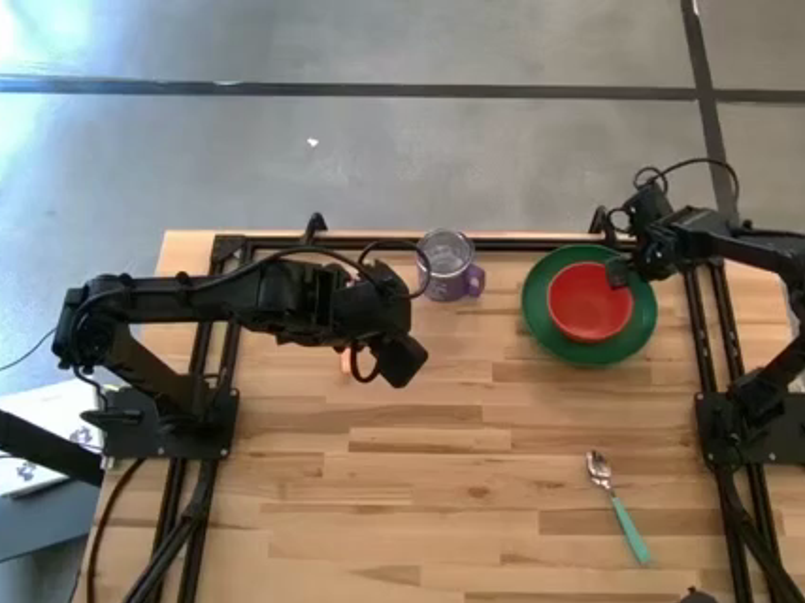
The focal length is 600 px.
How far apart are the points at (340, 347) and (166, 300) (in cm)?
20.0
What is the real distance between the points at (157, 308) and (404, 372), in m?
0.287
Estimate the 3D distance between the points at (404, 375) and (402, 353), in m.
0.029
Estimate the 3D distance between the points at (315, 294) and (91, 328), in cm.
26.4
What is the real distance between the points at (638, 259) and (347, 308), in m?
0.612
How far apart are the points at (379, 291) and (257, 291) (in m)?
0.125
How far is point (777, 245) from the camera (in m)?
0.744
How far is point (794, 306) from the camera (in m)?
0.723
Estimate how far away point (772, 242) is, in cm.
75.7
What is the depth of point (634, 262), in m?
1.067
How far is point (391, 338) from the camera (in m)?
0.773
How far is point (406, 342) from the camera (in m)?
0.756
